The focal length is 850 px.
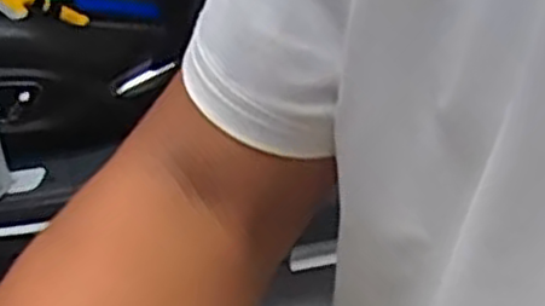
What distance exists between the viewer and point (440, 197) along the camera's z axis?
30.0 cm

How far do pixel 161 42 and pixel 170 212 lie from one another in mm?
1018

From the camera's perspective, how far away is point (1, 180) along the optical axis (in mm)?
1216

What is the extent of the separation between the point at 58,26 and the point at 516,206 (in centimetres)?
112.1

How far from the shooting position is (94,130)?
1.308 metres

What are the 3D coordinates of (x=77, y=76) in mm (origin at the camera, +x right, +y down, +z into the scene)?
(-287, -112, 1266)

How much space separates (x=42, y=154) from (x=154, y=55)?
0.224 meters

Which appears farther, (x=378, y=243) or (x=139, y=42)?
(x=139, y=42)

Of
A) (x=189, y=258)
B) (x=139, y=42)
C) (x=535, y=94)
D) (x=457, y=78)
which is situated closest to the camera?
(x=535, y=94)

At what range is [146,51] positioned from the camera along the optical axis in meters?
1.299

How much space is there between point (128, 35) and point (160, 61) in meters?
0.063

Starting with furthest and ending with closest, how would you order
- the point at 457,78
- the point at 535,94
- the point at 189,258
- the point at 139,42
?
the point at 139,42 → the point at 189,258 → the point at 457,78 → the point at 535,94

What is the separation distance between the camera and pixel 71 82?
1263mm

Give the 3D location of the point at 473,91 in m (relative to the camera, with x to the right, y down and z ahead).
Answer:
(0.061, -0.019, 0.262)

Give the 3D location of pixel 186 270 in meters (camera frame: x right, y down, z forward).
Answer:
(-0.031, 0.043, 0.307)

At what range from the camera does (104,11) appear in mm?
1314

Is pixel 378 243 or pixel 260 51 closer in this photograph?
pixel 260 51

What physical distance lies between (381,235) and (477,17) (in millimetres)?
107

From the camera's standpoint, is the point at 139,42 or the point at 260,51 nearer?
the point at 260,51

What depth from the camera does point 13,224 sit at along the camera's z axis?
49.89 inches

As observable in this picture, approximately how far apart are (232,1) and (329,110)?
0.052 meters

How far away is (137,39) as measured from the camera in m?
1.302

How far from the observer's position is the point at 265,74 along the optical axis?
0.960ft
